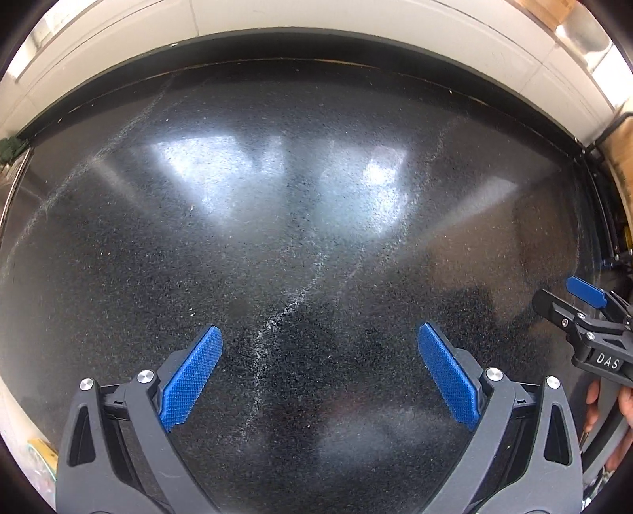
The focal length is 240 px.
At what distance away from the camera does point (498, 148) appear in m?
0.206

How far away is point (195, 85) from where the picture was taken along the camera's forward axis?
0.647ft

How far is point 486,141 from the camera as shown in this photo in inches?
8.09

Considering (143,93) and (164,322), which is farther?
(143,93)

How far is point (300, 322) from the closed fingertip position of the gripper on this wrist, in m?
0.019

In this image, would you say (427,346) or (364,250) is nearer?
(427,346)

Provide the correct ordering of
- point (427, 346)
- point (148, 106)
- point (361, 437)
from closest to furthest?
point (427, 346) → point (361, 437) → point (148, 106)

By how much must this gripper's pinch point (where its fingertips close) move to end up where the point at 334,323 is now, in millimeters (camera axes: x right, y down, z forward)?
(11, 6, 17)

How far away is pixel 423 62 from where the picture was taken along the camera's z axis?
0.641 ft

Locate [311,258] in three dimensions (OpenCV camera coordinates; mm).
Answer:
(-4, 1, 157)

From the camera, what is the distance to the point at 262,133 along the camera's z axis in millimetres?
181

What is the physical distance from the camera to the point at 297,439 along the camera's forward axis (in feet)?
0.414

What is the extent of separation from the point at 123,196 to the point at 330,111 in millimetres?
201

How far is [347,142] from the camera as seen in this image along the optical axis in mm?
183

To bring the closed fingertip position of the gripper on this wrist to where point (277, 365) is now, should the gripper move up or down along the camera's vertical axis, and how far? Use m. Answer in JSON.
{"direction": "down", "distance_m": 0.032}

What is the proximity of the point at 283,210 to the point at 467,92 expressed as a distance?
293 millimetres

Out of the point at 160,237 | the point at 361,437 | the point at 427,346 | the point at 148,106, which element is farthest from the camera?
the point at 148,106

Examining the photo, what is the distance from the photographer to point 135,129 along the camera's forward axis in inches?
7.05

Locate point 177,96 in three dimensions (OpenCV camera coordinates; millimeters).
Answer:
(-155, -178, 192)

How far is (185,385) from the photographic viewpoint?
0.072 m

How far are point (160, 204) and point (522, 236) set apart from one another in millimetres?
328

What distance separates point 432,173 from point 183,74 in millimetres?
308

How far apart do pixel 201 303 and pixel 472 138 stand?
0.976 ft

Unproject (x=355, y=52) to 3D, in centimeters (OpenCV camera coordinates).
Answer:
(4.4, -23.2, 20.0)

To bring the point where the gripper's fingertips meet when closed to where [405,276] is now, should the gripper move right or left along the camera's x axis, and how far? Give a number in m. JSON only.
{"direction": "right", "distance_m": 0.060}

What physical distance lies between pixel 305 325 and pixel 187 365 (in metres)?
0.081
